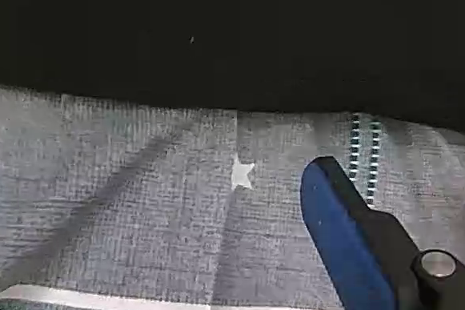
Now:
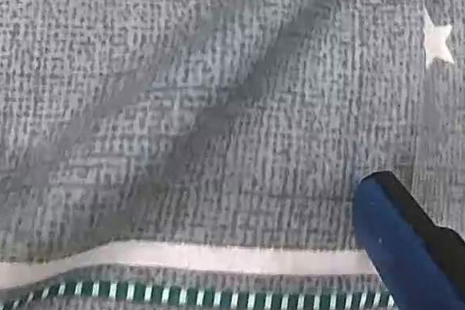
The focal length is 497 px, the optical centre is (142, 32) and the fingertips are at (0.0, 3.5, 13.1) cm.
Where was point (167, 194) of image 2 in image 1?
[52, 258]
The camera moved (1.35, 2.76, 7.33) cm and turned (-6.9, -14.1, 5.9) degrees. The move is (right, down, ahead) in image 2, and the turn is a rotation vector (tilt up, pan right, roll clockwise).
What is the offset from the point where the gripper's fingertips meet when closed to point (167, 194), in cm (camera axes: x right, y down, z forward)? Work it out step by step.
In image 1: (52, 258)
Lens distortion: too large to triangulate
Estimated depth ≈ 11.3 cm
Right of the camera = (x − centre x) × depth ÷ focal length = (167 − 142) × 11.3 ÷ 497 = 0.6 cm
Down from the camera = (y − centre y) × depth ÷ focal length = (194 − 32) × 11.3 ÷ 497 = 3.7 cm
Offset = (right, down, depth) − fingertips = (0.6, 3.7, 11.3) − (0.0, 3.5, 13.1) = (0.6, 0.2, -1.8) cm
Between the fingers? yes
